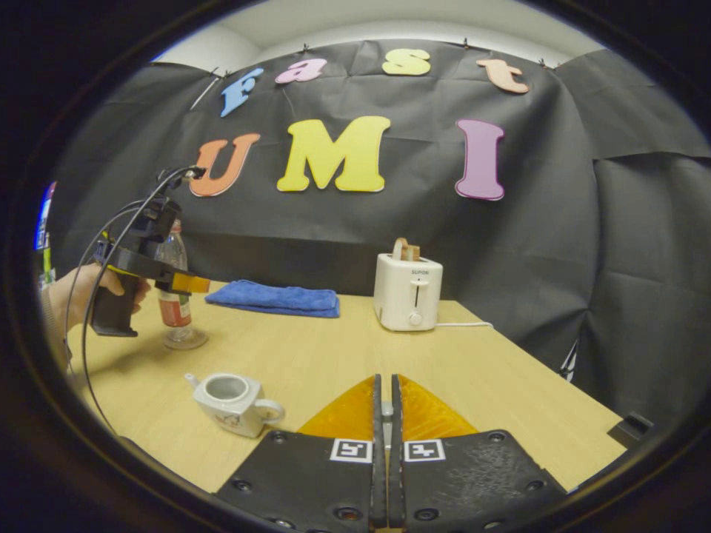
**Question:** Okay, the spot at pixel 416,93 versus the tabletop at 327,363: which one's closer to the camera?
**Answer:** the tabletop at 327,363

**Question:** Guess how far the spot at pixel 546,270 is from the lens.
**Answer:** 0.538 m

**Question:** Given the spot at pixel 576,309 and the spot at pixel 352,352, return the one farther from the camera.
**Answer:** the spot at pixel 576,309

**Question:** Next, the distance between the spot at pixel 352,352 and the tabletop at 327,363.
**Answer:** 0.061 m

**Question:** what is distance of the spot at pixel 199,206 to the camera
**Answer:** 0.748 m

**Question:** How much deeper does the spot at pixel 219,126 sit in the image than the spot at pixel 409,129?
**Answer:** 0.117 m

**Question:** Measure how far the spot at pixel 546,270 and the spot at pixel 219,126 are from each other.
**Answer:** 1.413 m

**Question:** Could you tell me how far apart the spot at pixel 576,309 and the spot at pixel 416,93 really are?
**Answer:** 0.996 m

